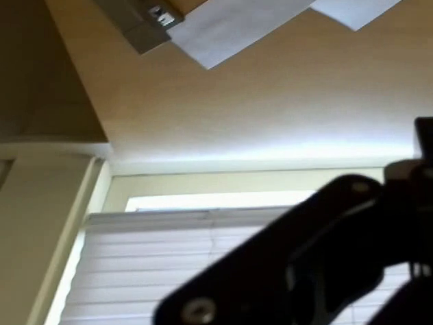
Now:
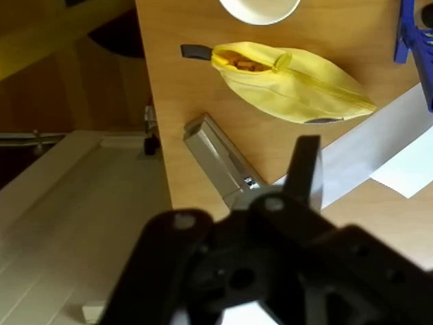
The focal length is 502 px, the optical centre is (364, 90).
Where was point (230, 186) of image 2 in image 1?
[130, 18]
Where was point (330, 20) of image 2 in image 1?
out of view
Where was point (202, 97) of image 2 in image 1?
out of view
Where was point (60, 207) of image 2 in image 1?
out of view
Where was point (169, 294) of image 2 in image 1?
on the gripper
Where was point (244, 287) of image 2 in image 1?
on the gripper
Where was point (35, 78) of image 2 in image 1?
out of view
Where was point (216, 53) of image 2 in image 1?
out of view
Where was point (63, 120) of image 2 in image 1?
out of view
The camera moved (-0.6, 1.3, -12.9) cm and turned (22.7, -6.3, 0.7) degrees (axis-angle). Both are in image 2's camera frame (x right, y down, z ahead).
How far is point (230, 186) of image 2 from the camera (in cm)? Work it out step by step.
Match in image 1: (130, 18)
Lens distortion: small
Corrected for the turn = (130, 18) rotated by (-22.7, 6.3, -0.7) degrees = (191, 222)
Parallax in x = 191 - 230 = -39 px
Pixels from centre = 191 - 364 = -173 px
Depth = (focal length * move right - pixels from centre * move ahead) / parallax = (502 * (-0.6) - (-173) * (-12.9)) / (-39) = (-301.2 - 2231.7) / (-39) = -2532.9 / (-39) = 64.9 cm
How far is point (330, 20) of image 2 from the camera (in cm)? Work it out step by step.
Match in image 1: out of view, so can't triangulate
Depth ~ 61.8 cm
